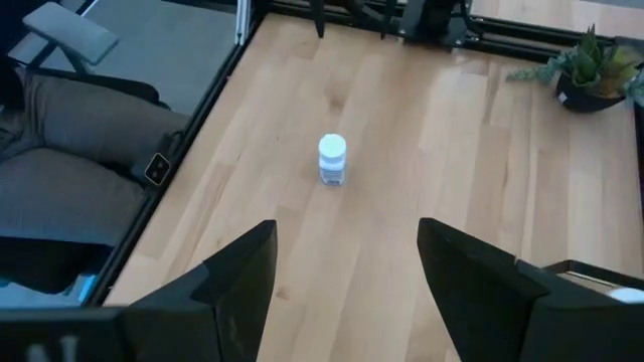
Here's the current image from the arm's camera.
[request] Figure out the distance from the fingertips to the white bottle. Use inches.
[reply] 14.1 in in a straight line.
